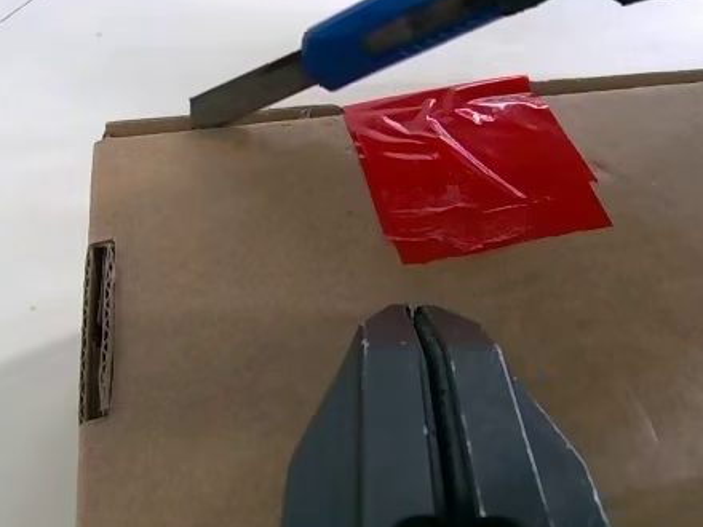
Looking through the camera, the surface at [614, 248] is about 124 millimeters away.
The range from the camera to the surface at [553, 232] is 126 millimeters.
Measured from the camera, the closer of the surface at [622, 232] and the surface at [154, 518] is the surface at [154, 518].
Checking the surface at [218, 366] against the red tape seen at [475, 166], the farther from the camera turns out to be the red tape seen at [475, 166].
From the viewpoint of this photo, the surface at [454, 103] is 147 millimeters away.
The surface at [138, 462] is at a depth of 93 millimeters.
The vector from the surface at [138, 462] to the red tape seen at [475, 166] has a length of 88 millimeters.
